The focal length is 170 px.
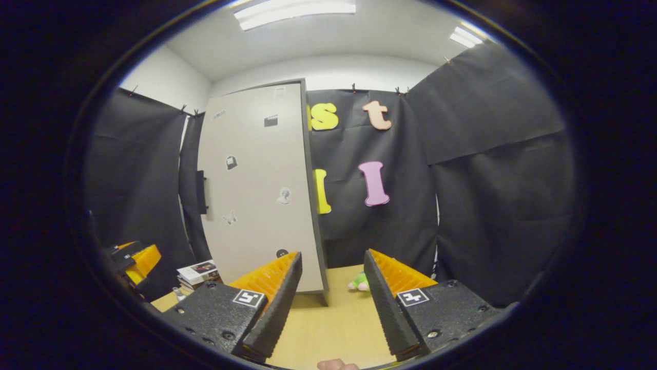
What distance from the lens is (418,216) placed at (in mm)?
950

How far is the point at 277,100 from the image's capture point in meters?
0.437

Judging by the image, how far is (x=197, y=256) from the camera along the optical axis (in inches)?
33.22

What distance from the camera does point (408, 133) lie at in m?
0.987

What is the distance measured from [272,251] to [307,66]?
1786mm

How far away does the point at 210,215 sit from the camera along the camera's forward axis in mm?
398

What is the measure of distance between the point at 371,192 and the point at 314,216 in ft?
1.986

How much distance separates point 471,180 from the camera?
64.6 cm

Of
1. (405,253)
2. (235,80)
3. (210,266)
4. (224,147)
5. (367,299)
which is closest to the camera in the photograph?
(224,147)

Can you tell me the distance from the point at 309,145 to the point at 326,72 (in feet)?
4.110

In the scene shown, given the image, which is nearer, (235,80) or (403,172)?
(403,172)

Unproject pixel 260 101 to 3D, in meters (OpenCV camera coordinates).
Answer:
(-0.223, -0.320, 0.430)

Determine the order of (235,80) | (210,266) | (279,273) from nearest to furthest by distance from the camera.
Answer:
(279,273)
(210,266)
(235,80)

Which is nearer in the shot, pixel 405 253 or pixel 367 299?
pixel 367 299

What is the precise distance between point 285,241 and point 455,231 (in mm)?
982

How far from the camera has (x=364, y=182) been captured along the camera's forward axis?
3.226ft

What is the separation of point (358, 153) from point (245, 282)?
3.280 feet

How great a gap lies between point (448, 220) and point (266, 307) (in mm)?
1122

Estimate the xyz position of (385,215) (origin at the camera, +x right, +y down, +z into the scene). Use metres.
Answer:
(0.346, 0.184, 0.970)

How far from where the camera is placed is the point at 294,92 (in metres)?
0.449

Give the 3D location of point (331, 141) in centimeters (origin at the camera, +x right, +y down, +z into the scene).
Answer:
(1.2, -34.6, 101.3)

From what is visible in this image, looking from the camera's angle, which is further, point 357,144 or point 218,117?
point 357,144

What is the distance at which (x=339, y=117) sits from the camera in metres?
1.025
